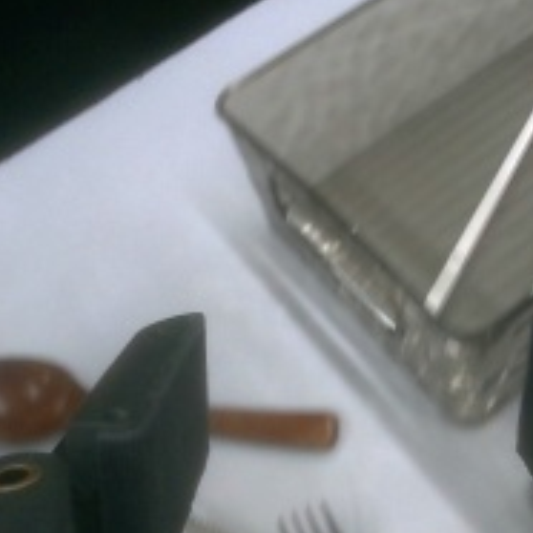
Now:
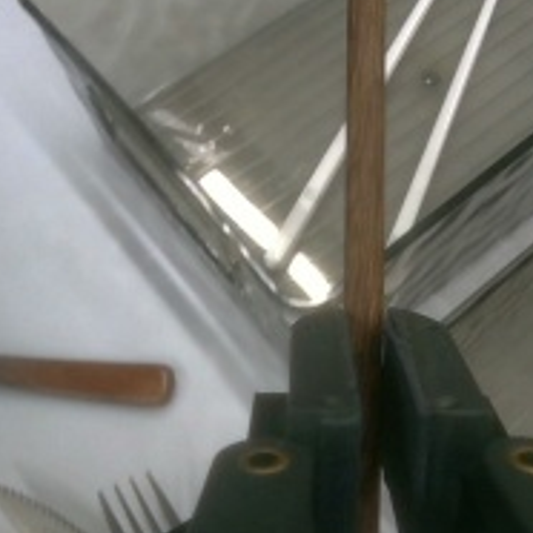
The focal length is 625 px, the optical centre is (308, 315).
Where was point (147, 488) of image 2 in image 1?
[316, 524]
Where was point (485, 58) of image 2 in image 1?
out of view
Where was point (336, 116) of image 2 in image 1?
[478, 189]
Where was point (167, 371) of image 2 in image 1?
[331, 417]
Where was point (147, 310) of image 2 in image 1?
[312, 365]
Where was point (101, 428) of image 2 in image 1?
[274, 469]
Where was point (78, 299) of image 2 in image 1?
[252, 357]
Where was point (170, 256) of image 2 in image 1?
[331, 318]
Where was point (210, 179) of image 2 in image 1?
hidden
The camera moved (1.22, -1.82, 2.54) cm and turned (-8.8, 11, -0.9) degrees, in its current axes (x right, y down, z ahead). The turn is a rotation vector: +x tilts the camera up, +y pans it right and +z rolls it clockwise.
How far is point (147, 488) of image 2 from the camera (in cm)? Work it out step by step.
Match in image 1: (316, 524)
Lens distortion: small
Without the rotation = (316, 524) rotated by (8.8, -11, 0.9) degrees = (194, 423)
Shift in y = 423 - 488 = -65 px
Pixels from centre = 423 - 315 = 108 px
Depth = (focal length * move down - pixels from centre * move ahead) / shift = (625 * (-1.82) - 108 * 2.54) / (-65) = (-1137.5 - 274.32) / (-65) = -1411.82 / (-65) = 21.7 cm
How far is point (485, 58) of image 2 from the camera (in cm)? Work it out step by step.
Match in image 1: out of view, so can't triangulate
Depth ~ 27.8 cm
